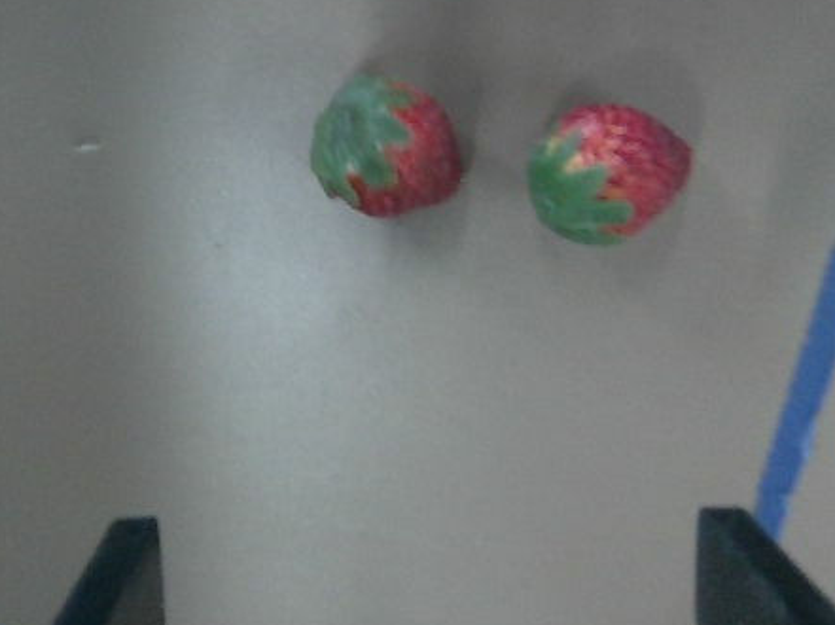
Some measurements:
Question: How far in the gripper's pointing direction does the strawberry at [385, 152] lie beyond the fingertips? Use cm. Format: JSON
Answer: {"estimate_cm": 2.9}

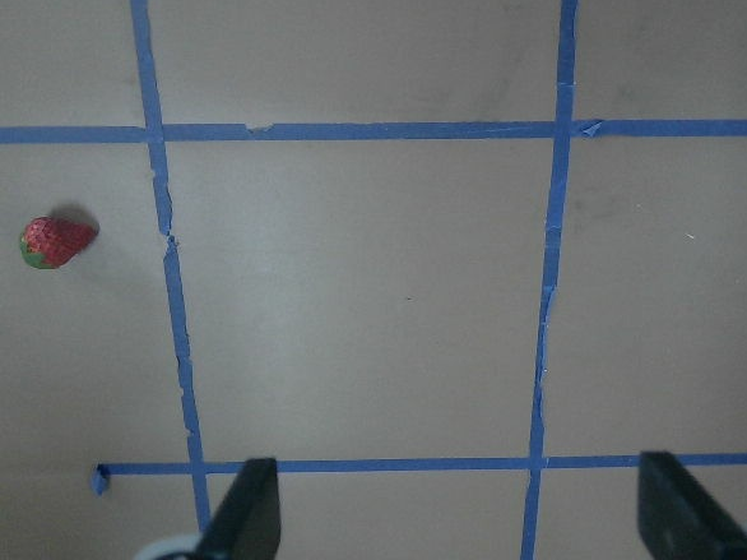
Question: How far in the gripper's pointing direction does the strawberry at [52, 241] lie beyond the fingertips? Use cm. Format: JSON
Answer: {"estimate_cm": 18.7}

